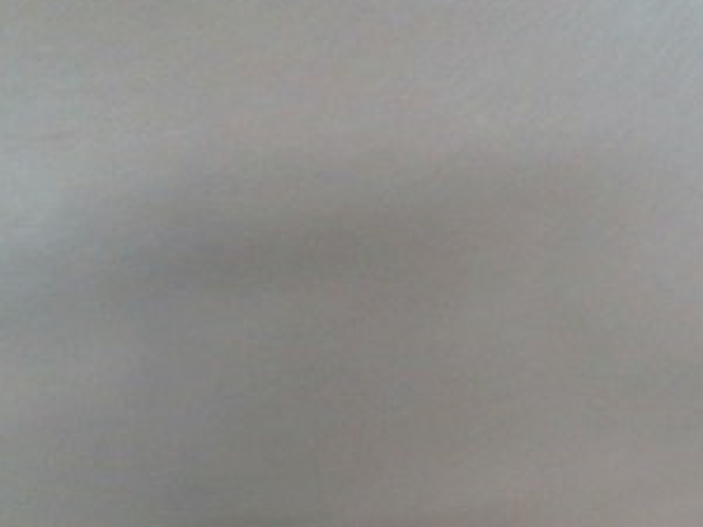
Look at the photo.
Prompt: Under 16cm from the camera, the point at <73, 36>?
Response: nope

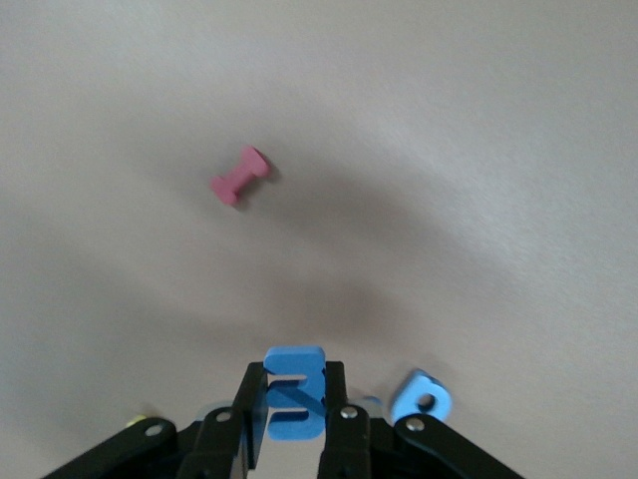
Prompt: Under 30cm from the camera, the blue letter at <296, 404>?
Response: yep

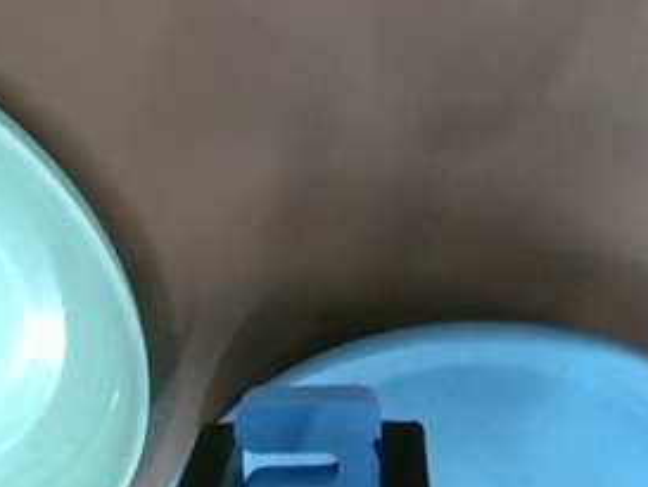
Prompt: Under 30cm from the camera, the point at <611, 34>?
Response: yep

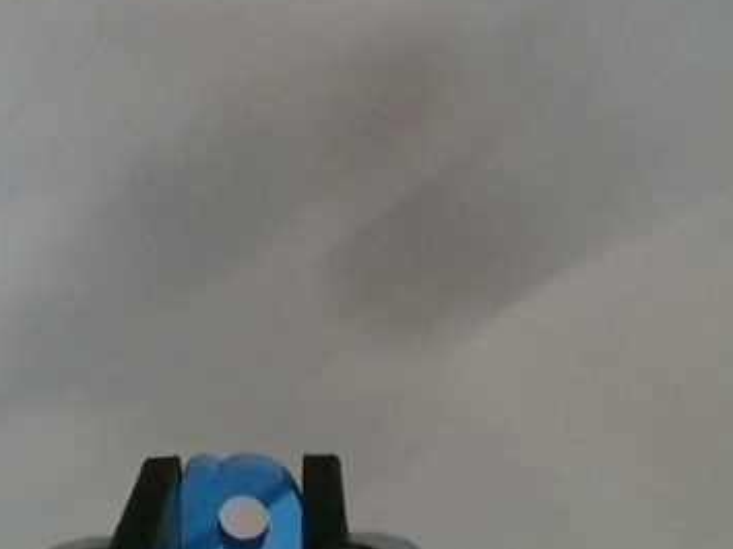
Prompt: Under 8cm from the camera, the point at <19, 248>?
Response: nope

